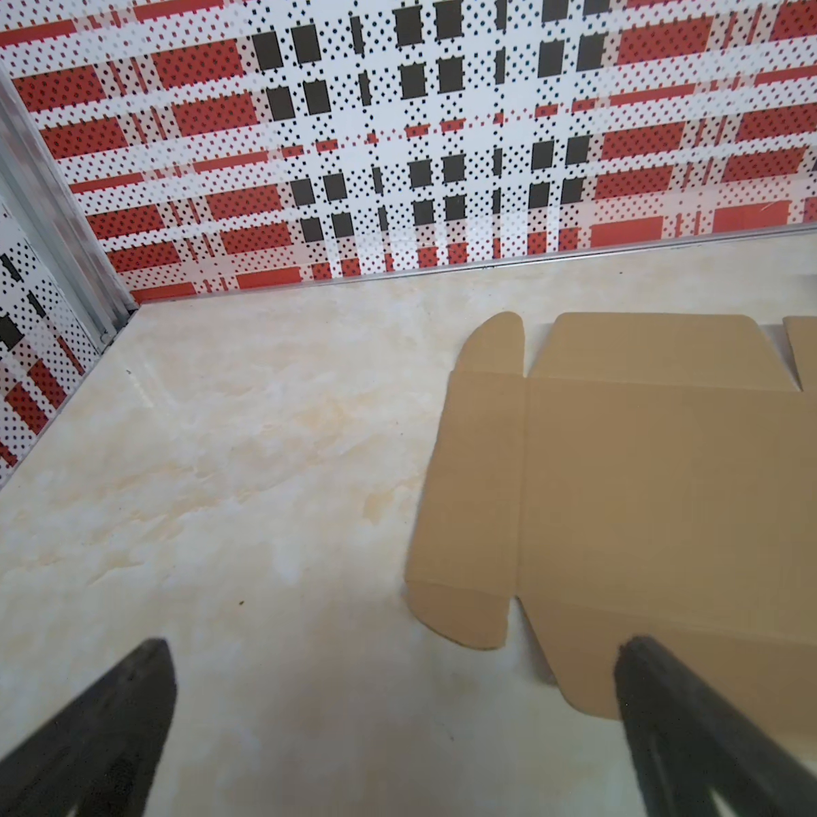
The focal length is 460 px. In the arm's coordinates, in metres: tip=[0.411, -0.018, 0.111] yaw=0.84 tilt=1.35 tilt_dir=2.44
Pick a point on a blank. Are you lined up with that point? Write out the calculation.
Blank: pixel (724, 509)
Spot straight below the gripper: (434, 804)
Offset right in the picture ~ 0.148 m
Offset up in the picture ~ 0.097 m
Picture right, in the arm's axes = (cos(yaw), sin(yaw)) = (cos(0.84), sin(0.84)) = (0.667, 0.745)
Picture up, in the arm's axes = (-sin(yaw), cos(yaw)) = (-0.745, 0.667)
Move = offset right * picture right + offset up * picture up = 0.148 * (0.667, 0.745) + 0.097 * (-0.745, 0.667) = (0.026, 0.175) m
Target = tip + move = (0.411, -0.018) + (0.026, 0.175) = (0.437, 0.157) m
Length of the move = sqrt(0.026**2 + 0.175**2) = 0.177 m
Lined up (within 0.02 m)? 0.177 >= 0.02, so no
